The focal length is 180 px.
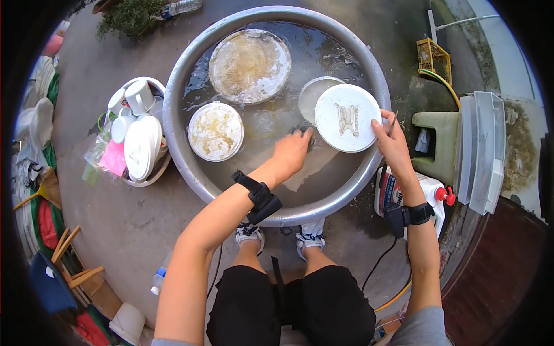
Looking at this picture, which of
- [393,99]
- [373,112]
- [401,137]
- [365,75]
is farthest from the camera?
[393,99]

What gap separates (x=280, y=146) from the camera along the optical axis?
36.6 cm

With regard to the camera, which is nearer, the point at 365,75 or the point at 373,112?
the point at 373,112

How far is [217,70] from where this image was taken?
34.7 cm

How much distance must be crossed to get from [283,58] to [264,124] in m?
0.172

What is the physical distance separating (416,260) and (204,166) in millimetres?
532

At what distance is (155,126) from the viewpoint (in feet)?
1.070

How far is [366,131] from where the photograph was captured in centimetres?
32.2

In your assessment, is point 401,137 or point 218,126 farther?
point 218,126

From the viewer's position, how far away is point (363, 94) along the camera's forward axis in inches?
11.44

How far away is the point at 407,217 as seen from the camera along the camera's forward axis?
10.42 inches

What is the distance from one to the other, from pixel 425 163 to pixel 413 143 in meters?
0.112

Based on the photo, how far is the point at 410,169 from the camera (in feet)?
0.819

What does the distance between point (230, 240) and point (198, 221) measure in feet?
1.421

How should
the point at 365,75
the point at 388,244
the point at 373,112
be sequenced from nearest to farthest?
the point at 373,112 → the point at 365,75 → the point at 388,244

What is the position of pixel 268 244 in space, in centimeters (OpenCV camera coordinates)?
(-4.9, 24.4, 62.1)

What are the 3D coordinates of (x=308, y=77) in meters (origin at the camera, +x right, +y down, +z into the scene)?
(0.072, -0.273, 0.420)

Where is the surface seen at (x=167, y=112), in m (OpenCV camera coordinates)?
(-0.271, -0.157, 0.337)

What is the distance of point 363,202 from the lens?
596 millimetres

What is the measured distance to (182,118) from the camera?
374mm

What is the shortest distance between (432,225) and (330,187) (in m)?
0.307

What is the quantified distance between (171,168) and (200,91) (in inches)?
11.62

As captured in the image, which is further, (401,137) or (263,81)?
(263,81)
